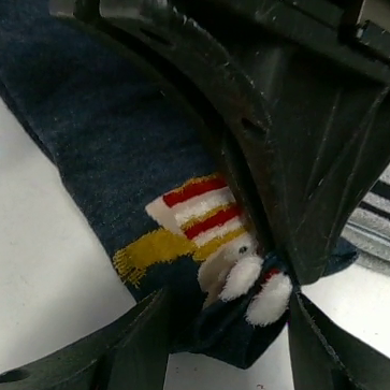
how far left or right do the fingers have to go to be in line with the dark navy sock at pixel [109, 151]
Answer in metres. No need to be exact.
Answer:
Left 0.05 m.
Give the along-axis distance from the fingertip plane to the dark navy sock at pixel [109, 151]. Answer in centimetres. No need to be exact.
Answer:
4 cm.
